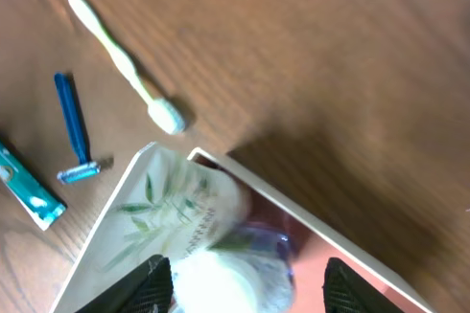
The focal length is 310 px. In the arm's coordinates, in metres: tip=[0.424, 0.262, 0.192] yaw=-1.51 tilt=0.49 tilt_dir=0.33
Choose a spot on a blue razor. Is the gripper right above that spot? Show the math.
Blue razor: at (89, 167)
Going straight down, the gripper lands at: (275, 214)
Gap right in the image ≈ -0.184 m
Gap up in the image ≈ 0.043 m
Image right, in the arm's axes = (cos(yaw), sin(yaw)) = (cos(-1.51), sin(-1.51)) = (0.061, -0.998)
Image up, in the arm's axes = (-sin(yaw), cos(yaw)) = (0.998, 0.061)
Move = gap right × image right + gap up × image up = -0.184 × (0.061, -0.998) + 0.043 × (0.998, 0.061) = (0.032, 0.186) m
New position = tip + move = (0.424, 0.262) + (0.032, 0.186) = (0.456, 0.448) m
Distance to move = √(0.032² + 0.186²) = 0.189 m
Lined up (within 0.02 m)? 0.189 ≥ 0.02, so no
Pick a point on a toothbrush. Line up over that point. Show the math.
Toothbrush: at (164, 113)
Going straight down, the gripper lands at: (275, 214)
Gap right in the image ≈ -0.101 m
Gap up in the image ≈ 0.094 m
Image right, in the arm's axes = (cos(yaw), sin(yaw)) = (cos(-1.51), sin(-1.51)) = (0.061, -0.998)
Image up, in the arm's axes = (-sin(yaw), cos(yaw)) = (0.998, 0.061)
Move = gap right × image right + gap up × image up = -0.101 × (0.061, -0.998) + 0.094 × (0.998, 0.061) = (0.088, 0.107) m
New position = tip + move = (0.424, 0.262) + (0.088, 0.107) = (0.512, 0.369) m
Distance to move = √(0.088² + 0.107²) = 0.139 m
Lined up already (within 0.02 m)? 0.139 ≥ 0.02, so no
